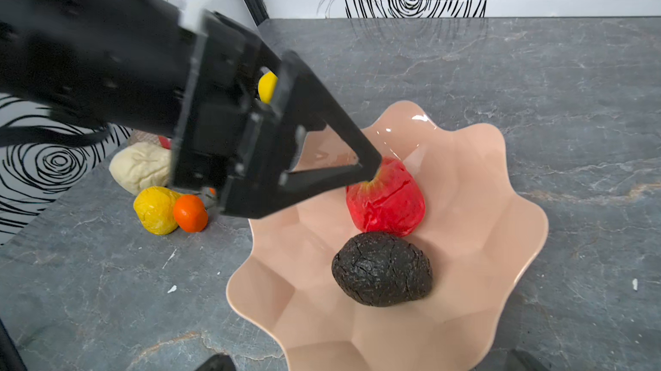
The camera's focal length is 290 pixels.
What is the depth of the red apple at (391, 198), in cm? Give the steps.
Actual size ≈ 6.4 cm
Edge pixels: (356, 226), (415, 181)
Apparent size = √((415 - 356)² + (226 - 181)²) = 74 px
Depth = focal length × actual size / apparent size = 290 × 6.4 / 74 = 25.1 cm
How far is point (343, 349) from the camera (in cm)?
20.8
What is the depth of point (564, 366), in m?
0.203
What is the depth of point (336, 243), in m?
0.296
